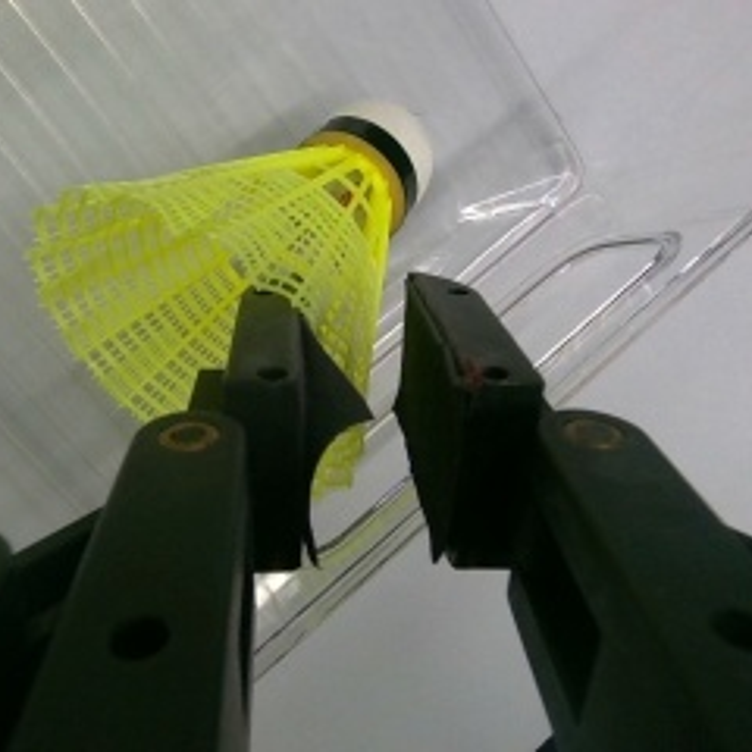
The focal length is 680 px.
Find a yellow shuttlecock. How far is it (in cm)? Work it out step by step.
Location: (277, 224)
Endpoints: (64, 334), (386, 240)
Apparent size = √((386 − 64)² + (334 − 240)²) = 335 px
True size ≈ 6.4 cm
Distance from the camera = focal length × true size / apparent size = 680 × 6.4 / 335 = 13.0 cm
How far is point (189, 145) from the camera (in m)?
0.154
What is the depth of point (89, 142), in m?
0.149
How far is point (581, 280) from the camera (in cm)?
18.6
